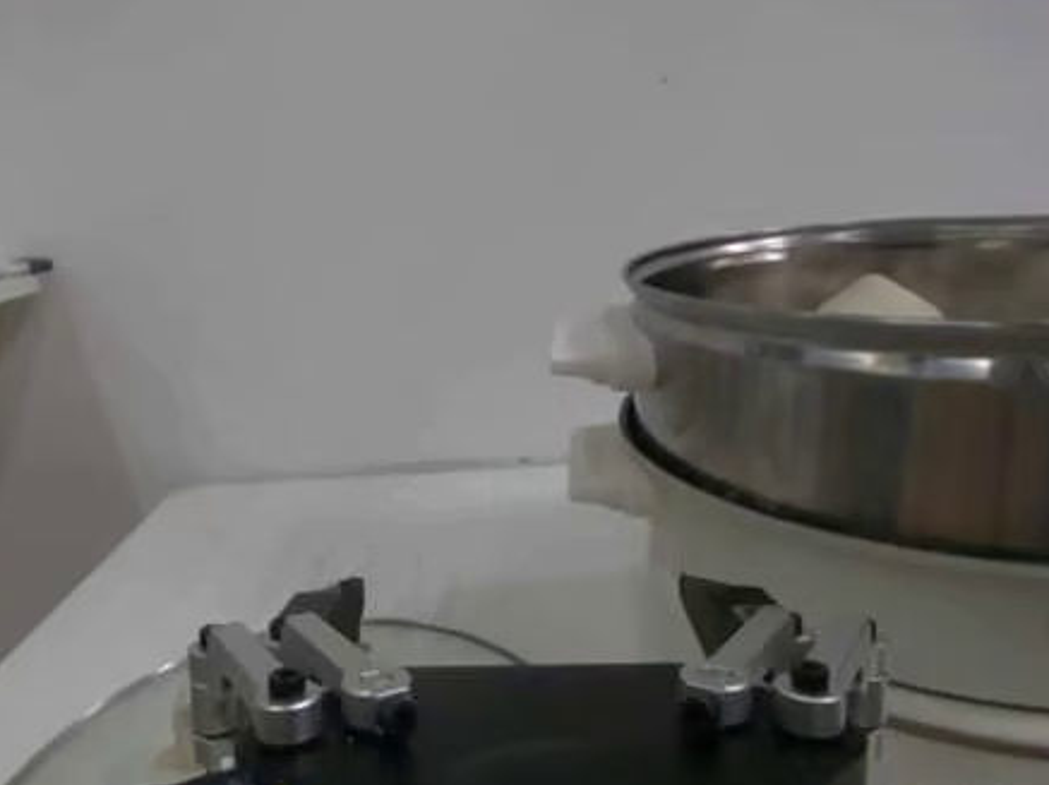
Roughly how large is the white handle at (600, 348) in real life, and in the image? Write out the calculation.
Physical span ~ 4.3 cm
Endpoints: (553, 348), (651, 348)
Span in the image = 651 - 553 = 98 px
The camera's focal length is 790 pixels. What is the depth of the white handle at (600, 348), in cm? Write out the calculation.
Distance = focal length * physical span / span in the image = 790 * 4.3 / 98 = 34.7 cm
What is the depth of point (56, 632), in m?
0.516
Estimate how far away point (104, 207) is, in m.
0.673
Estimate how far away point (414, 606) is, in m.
0.515
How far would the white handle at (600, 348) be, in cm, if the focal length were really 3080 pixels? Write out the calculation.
Distance = focal length * physical span / span in the image = 3080 * 4.3 / 98 = 135.1 cm
